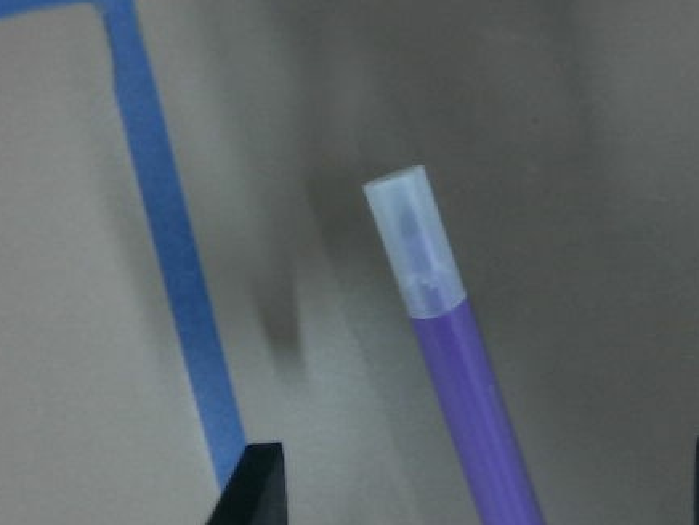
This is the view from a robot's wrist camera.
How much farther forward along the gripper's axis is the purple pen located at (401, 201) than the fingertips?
approx. 0.032 metres

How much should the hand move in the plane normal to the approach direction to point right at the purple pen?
left: 0.020 metres / up: 0.053 metres

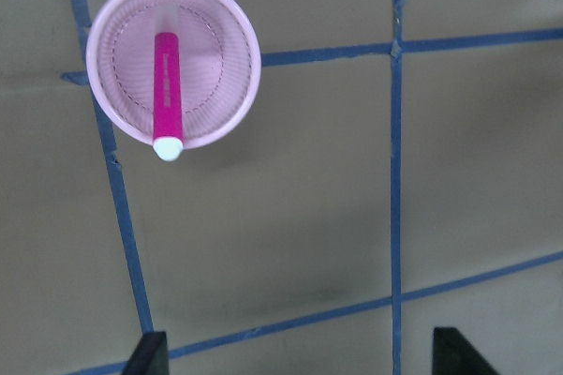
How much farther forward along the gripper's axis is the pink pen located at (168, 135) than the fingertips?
approx. 0.072 metres

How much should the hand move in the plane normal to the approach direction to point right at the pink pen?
left: 0.062 metres / up: 0.074 metres

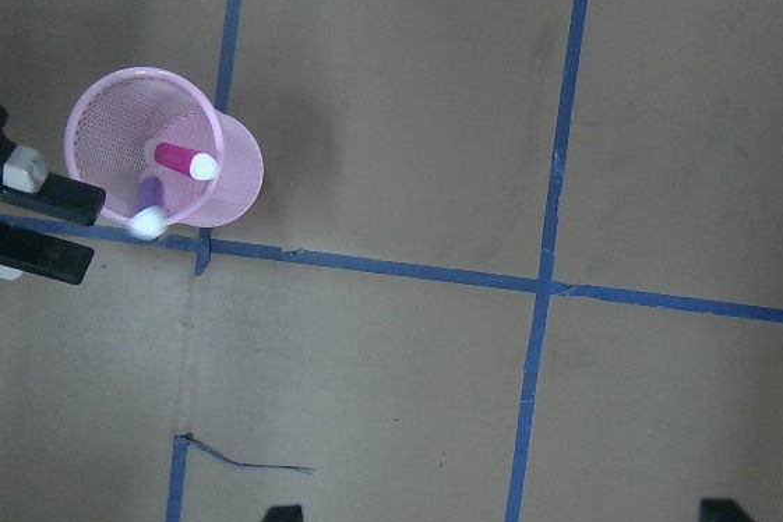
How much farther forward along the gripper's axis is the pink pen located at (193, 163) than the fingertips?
approx. 0.198 metres

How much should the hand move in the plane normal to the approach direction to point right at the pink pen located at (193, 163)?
left: 0.149 metres / up: 0.100 metres

